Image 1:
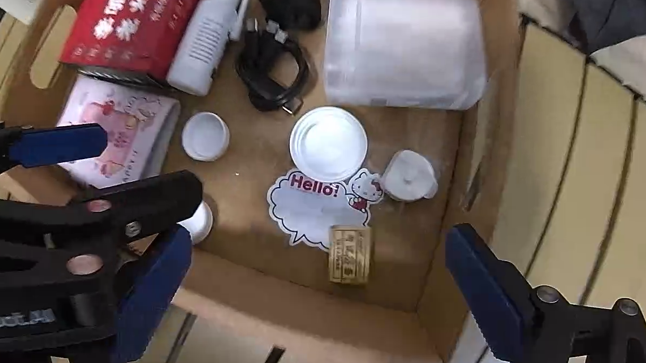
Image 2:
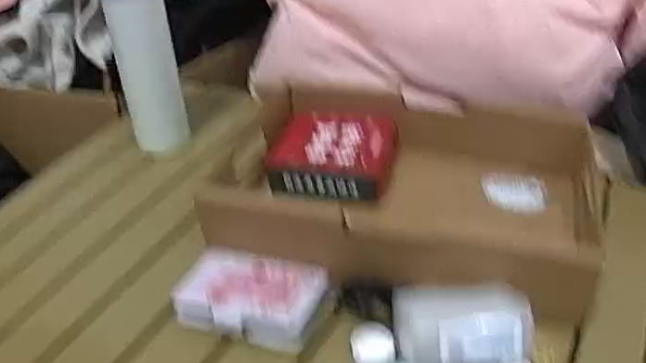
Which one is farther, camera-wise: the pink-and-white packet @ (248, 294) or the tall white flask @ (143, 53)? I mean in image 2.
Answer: The tall white flask
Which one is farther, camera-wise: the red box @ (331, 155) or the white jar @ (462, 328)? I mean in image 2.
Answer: The red box
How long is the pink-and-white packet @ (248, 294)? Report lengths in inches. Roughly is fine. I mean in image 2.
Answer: Approximately 4 inches
